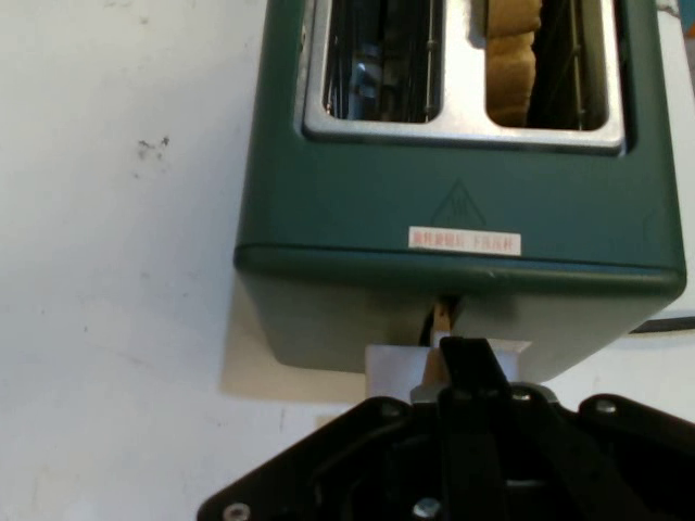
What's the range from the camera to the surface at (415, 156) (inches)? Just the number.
7.3

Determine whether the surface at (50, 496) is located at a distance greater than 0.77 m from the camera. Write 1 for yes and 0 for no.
0

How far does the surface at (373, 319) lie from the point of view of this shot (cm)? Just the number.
21.7

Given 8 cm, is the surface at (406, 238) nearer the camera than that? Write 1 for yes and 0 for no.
0

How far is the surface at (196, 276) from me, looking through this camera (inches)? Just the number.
14.1

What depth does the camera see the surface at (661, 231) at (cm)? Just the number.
18.0

